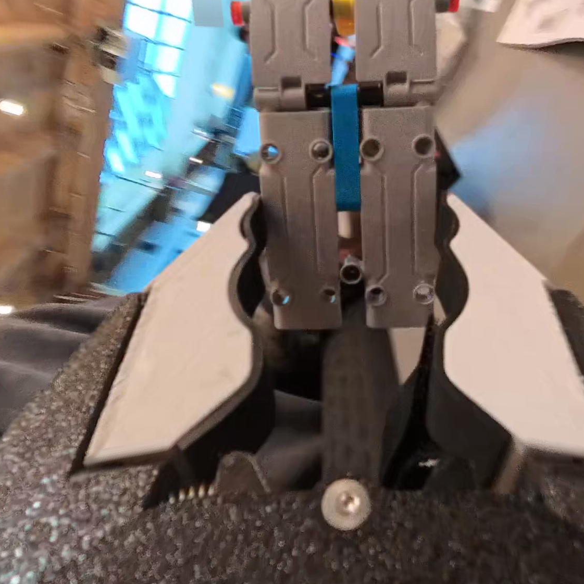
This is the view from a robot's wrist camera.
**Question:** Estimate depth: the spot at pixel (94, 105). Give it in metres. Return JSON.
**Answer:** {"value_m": 4.892}

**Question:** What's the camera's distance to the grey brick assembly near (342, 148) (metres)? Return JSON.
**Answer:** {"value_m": 0.125}

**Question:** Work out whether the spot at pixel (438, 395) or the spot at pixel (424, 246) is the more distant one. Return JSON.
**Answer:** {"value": "spot at pixel (424, 246)"}

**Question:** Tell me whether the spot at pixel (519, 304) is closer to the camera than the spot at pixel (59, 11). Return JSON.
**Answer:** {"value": true}

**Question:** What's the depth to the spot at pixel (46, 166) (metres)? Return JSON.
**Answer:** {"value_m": 5.194}

